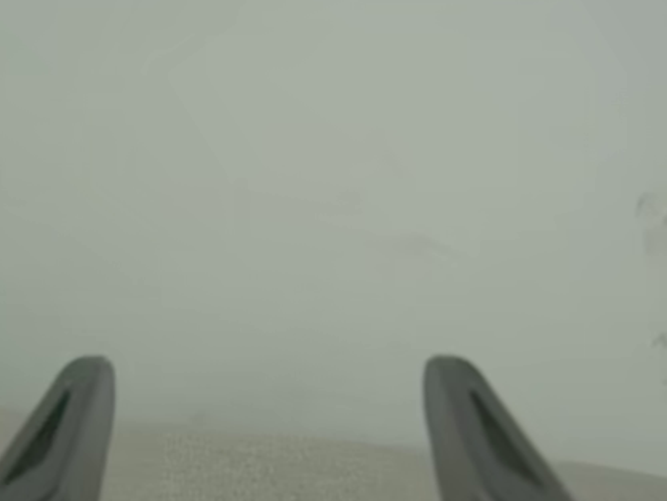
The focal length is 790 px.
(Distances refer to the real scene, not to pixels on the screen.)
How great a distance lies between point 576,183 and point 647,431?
0.212m

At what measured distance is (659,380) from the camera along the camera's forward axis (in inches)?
24.05

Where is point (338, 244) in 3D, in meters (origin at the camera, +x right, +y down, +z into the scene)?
(0.002, -0.004, 0.559)

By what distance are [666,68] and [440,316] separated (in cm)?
22.1

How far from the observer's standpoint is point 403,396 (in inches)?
23.42

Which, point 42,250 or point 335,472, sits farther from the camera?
point 42,250

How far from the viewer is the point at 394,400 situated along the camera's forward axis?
23.55 inches

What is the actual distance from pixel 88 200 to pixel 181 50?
4.72 inches

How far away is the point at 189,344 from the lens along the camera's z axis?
571 millimetres

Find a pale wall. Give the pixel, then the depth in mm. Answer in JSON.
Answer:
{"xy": [263, 88], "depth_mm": 526}

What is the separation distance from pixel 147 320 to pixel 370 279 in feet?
0.544

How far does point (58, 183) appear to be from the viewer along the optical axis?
1.738 ft

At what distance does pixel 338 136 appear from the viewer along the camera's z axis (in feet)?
1.769

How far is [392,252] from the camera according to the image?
1.851ft

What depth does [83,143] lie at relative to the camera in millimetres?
524

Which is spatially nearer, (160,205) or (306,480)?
(306,480)

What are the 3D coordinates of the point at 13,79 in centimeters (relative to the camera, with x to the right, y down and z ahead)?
(-21.2, -11.3, 50.9)
